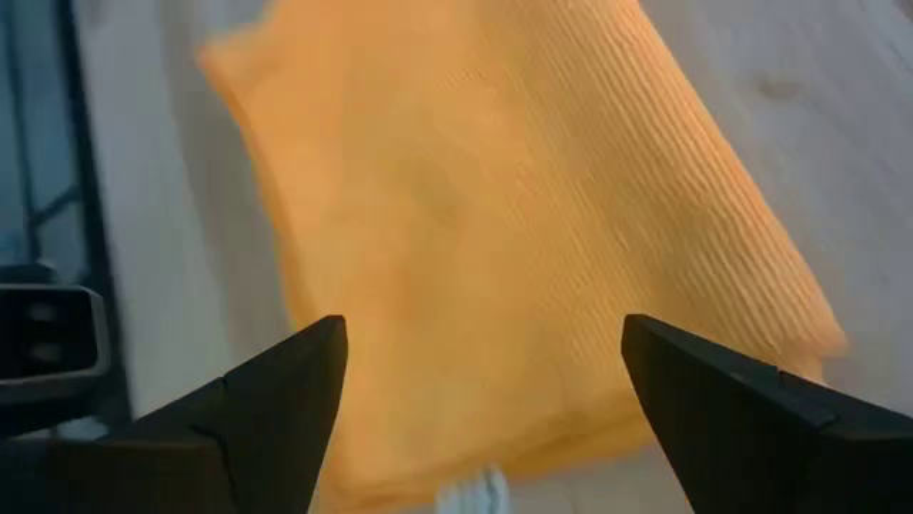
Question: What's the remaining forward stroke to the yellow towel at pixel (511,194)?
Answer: Roughly 50 millimeters ahead of the tips.

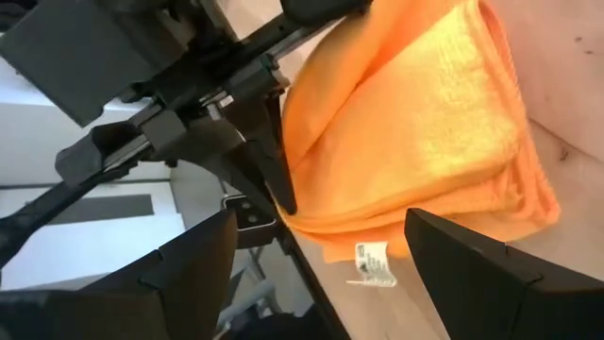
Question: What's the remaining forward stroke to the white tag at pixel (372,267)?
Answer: Roughly 20 millimeters ahead of the tips.

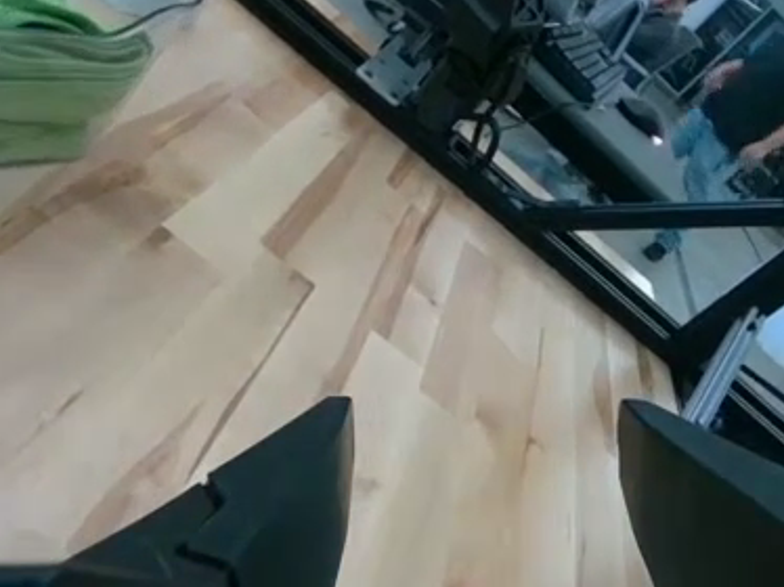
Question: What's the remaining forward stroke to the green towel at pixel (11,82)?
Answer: Roughly 191 millimeters ahead of the tips.

